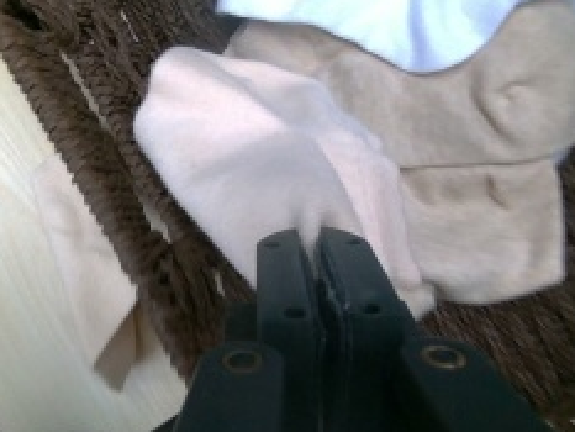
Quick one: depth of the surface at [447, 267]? Roughly 20.8 cm
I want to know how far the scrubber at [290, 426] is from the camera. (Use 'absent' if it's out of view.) absent
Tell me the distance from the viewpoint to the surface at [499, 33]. Roughly 21.5 cm
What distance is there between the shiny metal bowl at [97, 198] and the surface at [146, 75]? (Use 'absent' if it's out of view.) absent
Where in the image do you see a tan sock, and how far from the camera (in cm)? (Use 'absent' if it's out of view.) [489, 154], 21.7 cm
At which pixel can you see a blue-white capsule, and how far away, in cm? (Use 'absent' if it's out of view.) absent
